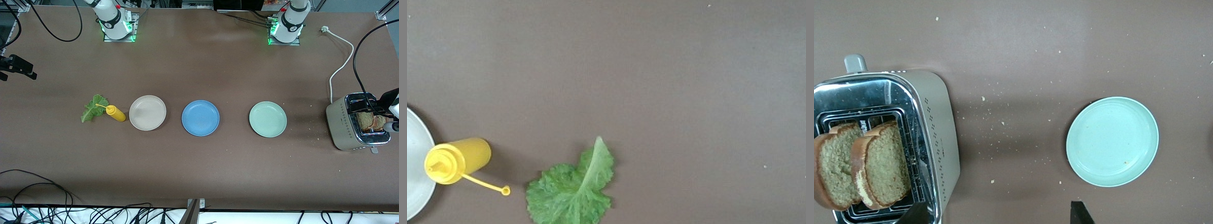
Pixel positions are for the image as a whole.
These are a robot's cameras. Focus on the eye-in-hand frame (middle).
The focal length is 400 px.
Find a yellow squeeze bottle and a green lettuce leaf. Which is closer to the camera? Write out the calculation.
Yellow squeeze bottle: at (457, 160), depth ≈ 45.4 cm
Green lettuce leaf: at (574, 194), depth ≈ 58.7 cm
Compare the depths: 45.4 < 58.7
Answer: yellow squeeze bottle
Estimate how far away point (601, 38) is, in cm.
57.5
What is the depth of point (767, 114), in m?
0.584
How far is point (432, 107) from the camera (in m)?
0.592
